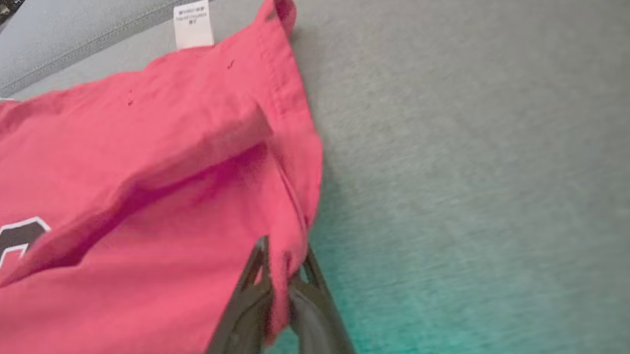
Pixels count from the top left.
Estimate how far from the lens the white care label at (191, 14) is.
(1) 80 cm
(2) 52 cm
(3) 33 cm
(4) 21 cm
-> (4) 21 cm
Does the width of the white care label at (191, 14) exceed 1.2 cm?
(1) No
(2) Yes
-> (2) Yes
